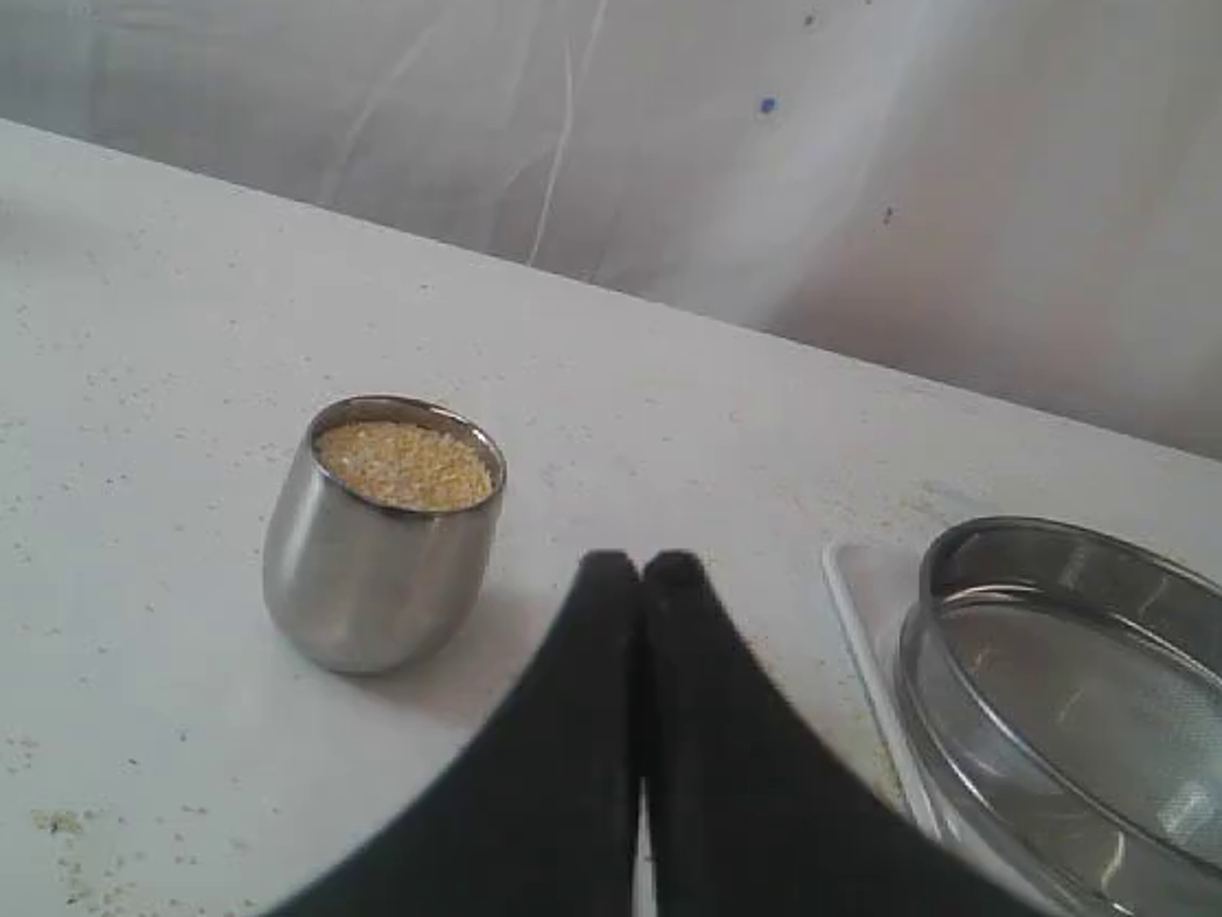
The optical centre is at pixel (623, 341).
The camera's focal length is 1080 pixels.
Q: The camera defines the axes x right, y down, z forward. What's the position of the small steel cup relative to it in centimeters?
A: (-7.7, 7.4, 32.9)
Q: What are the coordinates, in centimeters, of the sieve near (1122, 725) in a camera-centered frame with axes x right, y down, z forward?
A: (22.2, 17.1, 48.6)
